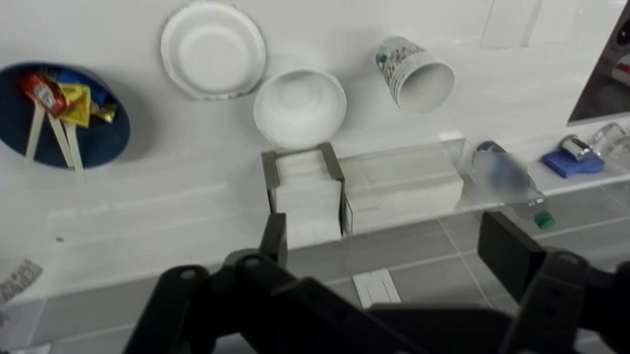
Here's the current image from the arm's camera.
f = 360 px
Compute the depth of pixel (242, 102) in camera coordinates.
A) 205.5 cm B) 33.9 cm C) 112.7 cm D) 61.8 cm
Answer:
D
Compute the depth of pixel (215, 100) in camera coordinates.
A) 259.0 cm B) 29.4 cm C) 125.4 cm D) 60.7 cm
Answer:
D
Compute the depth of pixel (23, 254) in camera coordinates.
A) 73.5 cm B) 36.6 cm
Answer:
A
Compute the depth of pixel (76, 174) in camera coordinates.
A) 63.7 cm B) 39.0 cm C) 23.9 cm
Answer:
A
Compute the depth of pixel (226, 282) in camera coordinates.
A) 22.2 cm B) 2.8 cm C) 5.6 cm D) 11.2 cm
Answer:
D
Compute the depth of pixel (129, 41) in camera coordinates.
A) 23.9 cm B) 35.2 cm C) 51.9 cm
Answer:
C
